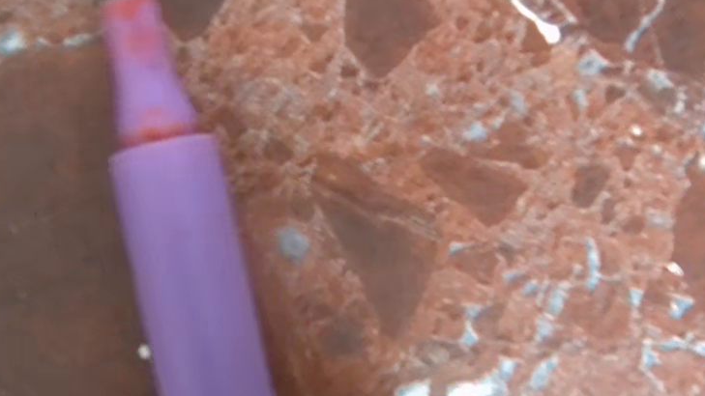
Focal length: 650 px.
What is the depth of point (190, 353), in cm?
8.6
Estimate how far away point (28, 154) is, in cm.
9.7
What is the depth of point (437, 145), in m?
0.103
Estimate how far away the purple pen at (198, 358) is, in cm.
8.8
